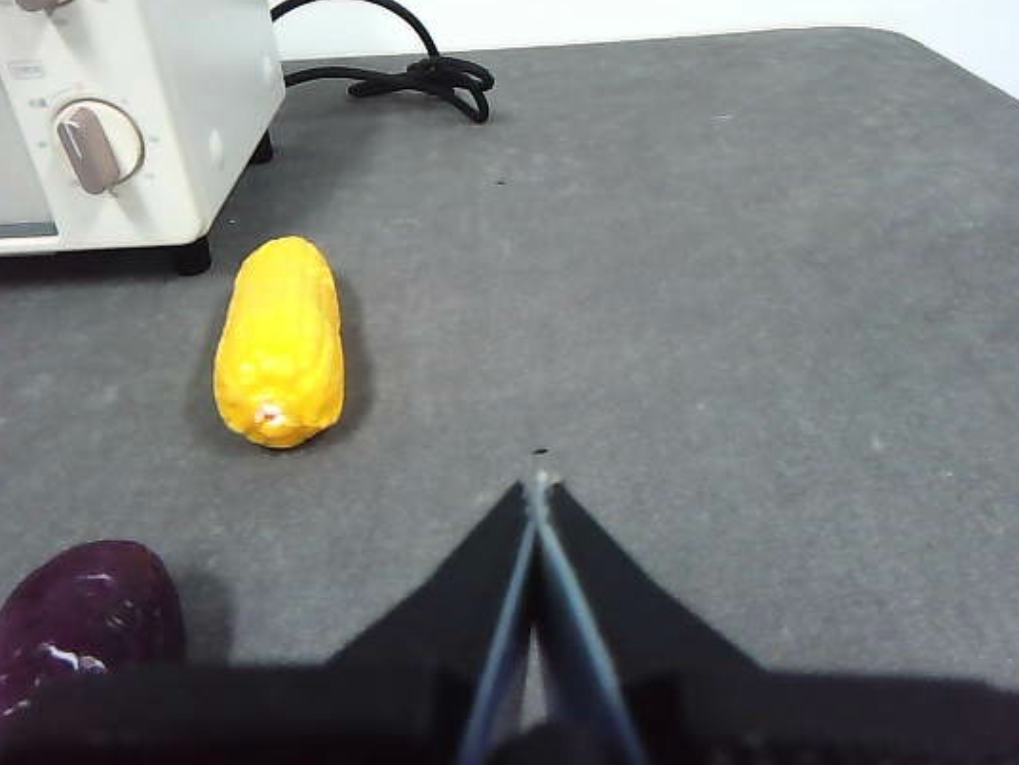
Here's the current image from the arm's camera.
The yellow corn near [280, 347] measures forty-five millimetres across.
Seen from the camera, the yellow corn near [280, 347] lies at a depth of three hundred five millimetres.
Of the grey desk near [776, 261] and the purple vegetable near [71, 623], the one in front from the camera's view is the purple vegetable.
